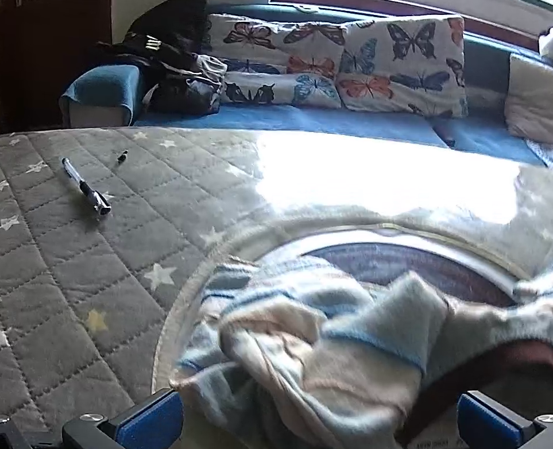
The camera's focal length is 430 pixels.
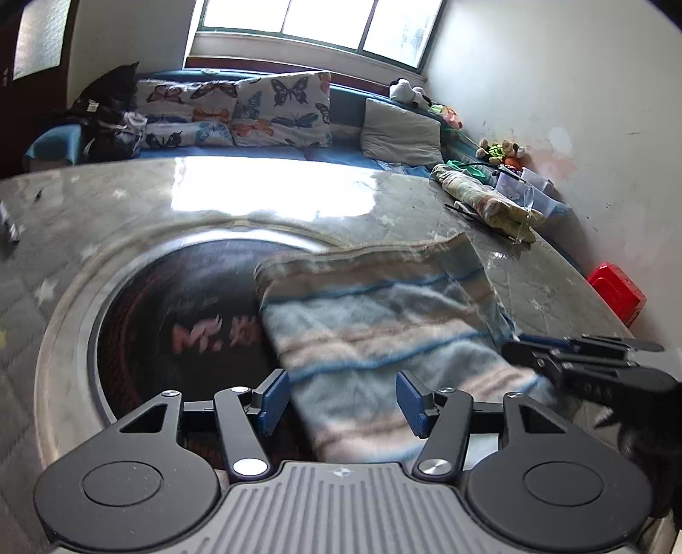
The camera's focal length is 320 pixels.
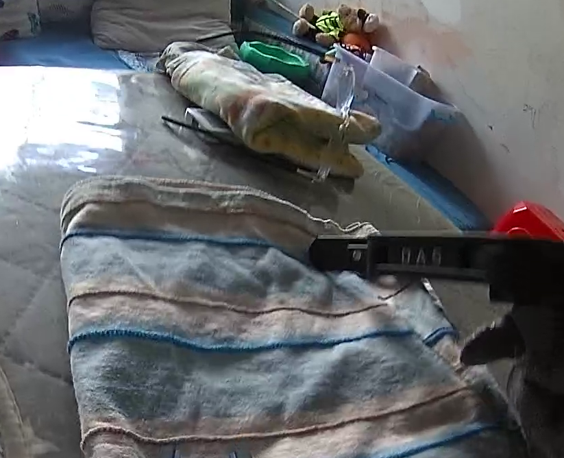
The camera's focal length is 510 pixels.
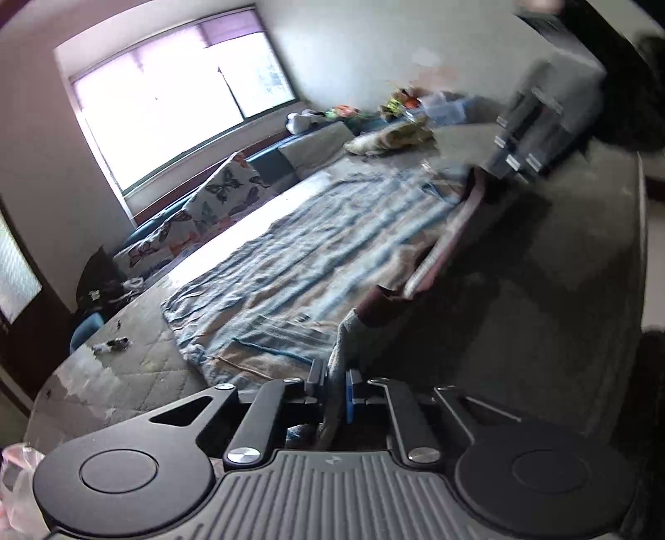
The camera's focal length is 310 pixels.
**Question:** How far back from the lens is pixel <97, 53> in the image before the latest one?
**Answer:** 62.3 inches

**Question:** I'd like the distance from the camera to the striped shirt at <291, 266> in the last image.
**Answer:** 13.7 inches

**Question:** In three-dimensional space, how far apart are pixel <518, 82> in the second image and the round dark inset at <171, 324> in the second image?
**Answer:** 99.3 inches

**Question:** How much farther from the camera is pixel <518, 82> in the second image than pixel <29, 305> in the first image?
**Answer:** 52.4 inches

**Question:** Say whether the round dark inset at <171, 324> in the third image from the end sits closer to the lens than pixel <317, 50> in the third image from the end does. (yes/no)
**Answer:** yes

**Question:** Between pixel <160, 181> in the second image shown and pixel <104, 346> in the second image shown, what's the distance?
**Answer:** 10.2 inches

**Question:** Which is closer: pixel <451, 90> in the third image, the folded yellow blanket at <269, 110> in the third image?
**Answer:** the folded yellow blanket at <269, 110> in the third image

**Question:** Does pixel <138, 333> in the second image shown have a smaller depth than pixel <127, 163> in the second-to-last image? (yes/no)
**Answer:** yes

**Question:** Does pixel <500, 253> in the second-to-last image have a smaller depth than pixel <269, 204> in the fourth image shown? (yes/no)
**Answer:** yes

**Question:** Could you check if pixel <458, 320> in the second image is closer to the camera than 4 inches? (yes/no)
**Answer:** no

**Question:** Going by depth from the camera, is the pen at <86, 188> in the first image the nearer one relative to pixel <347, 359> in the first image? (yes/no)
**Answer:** no

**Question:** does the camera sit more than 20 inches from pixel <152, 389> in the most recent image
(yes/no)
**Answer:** no

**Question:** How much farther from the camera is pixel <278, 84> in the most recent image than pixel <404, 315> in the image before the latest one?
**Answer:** 97.8 inches

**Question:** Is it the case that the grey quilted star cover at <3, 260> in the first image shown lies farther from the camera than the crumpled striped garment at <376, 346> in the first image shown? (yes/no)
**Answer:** yes

